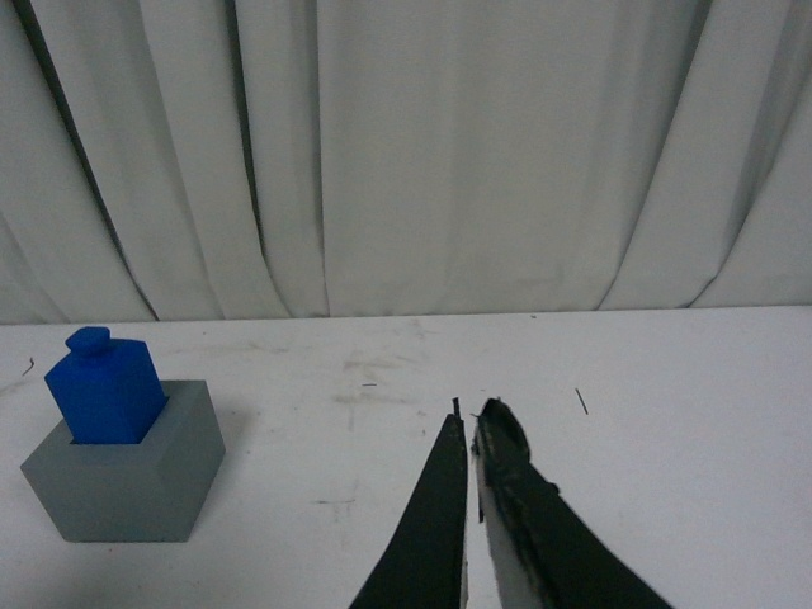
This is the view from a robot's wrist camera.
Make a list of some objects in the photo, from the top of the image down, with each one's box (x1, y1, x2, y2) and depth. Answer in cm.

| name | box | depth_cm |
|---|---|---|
| white curtain | [0, 0, 812, 322] | 49.0 |
| blue block with knob | [46, 326, 166, 444] | 31.4 |
| gray block | [22, 381, 225, 542] | 33.3 |

